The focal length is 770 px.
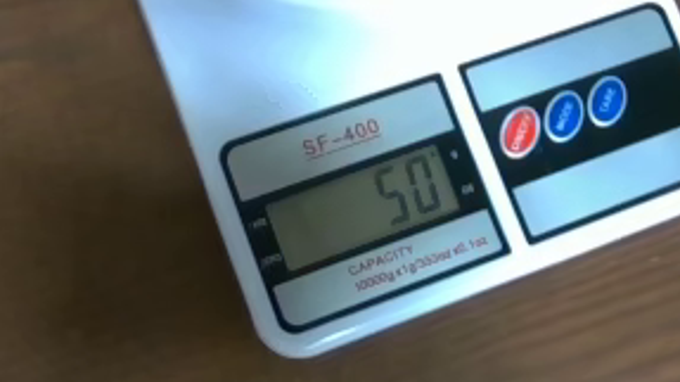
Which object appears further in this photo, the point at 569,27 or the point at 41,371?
the point at 569,27

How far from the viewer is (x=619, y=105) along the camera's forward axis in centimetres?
22.9

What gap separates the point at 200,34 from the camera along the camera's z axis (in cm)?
22.1

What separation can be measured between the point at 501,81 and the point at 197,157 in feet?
0.295

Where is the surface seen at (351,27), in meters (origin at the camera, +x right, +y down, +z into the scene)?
(0.003, -0.047, 0.226)

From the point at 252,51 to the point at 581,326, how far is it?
12.5 centimetres

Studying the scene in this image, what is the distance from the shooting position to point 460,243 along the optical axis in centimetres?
21.7

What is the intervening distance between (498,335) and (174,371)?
0.309ft

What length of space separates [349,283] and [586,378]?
0.076 m

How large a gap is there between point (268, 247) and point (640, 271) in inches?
4.46

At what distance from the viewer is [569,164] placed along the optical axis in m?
0.225

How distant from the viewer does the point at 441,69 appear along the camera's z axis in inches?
8.89

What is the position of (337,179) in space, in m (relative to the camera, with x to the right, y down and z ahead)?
(-0.001, -0.003, 0.216)

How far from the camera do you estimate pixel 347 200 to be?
215 millimetres

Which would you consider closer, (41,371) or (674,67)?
(41,371)

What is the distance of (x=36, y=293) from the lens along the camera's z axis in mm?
217

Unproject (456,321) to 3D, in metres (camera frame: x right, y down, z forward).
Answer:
(0.034, 0.038, 0.225)

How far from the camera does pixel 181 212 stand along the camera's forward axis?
0.228m

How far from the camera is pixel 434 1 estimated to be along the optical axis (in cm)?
23.0

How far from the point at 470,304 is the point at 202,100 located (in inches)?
3.82
